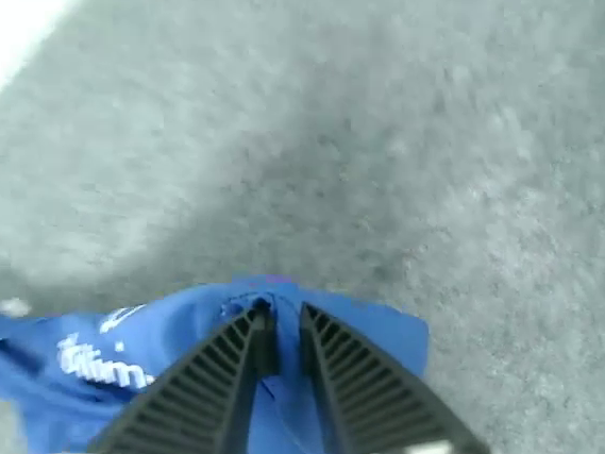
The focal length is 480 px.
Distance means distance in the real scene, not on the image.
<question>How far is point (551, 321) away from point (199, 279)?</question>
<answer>21.4 centimeters.</answer>
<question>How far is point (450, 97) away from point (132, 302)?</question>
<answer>24.0 centimeters.</answer>
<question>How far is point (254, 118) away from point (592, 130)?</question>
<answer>20.6 centimeters.</answer>
